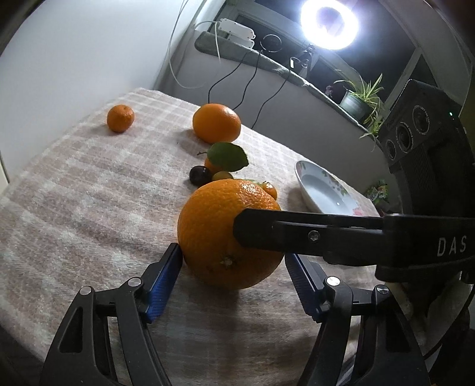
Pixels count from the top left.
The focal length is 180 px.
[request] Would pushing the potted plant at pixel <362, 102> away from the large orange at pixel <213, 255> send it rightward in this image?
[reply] yes
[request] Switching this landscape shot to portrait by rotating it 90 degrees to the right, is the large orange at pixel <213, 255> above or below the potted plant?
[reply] above
